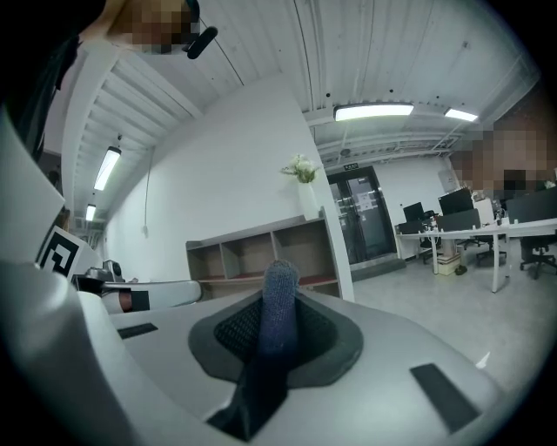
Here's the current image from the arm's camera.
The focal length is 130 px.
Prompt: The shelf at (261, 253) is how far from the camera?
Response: It's roughly 29.4 inches from the lens.

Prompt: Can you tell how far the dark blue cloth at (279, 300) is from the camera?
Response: The camera is 3.4 inches from the dark blue cloth at (279, 300).

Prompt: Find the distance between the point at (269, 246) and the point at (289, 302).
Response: Looks like 25.8 inches.

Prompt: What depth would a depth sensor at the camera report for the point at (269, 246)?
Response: Looks like 28.9 inches.

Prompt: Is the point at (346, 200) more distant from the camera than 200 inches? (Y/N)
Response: N

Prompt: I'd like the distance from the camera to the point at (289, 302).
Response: 3.4 inches.

